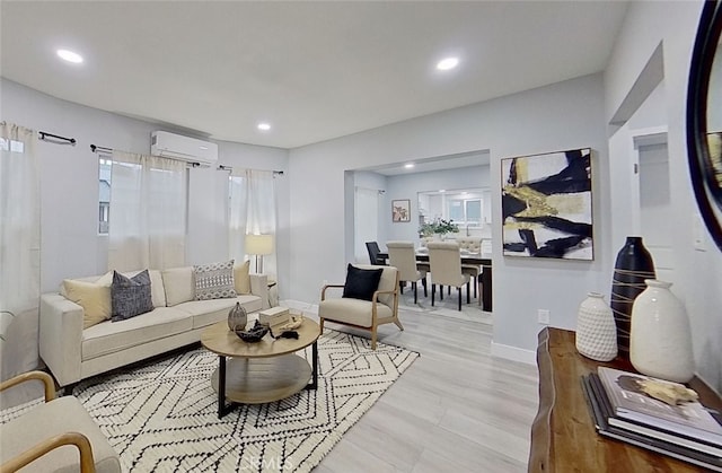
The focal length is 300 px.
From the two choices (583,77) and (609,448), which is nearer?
(609,448)

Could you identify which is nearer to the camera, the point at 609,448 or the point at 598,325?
the point at 609,448

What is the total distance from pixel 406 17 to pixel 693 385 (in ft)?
7.09

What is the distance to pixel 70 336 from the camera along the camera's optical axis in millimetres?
2275

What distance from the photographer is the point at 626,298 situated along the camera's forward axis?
120 centimetres

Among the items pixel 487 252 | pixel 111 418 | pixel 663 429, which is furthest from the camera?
pixel 487 252

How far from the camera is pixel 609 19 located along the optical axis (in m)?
1.89

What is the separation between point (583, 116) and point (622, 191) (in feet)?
2.36

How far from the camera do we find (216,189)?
14.0 feet

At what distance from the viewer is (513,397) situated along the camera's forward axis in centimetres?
232

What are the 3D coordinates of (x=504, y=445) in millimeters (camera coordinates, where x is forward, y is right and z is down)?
(1826, 875, 1270)

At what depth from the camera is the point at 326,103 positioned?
313cm

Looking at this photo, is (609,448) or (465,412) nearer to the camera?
(609,448)

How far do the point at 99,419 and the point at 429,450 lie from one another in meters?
2.19

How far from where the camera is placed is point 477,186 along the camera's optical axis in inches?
273

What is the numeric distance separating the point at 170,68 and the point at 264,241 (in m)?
2.39

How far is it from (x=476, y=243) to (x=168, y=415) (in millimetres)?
5842

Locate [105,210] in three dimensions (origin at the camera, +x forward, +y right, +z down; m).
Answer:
(3.30, -2.81, -0.28)

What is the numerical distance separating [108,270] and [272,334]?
2259 millimetres

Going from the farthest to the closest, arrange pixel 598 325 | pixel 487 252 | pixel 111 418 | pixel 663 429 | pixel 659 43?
pixel 487 252 > pixel 111 418 > pixel 659 43 > pixel 598 325 > pixel 663 429

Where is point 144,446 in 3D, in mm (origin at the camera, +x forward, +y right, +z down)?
(1785, -1285, 1248)

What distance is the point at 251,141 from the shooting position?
449cm

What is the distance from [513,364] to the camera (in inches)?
114
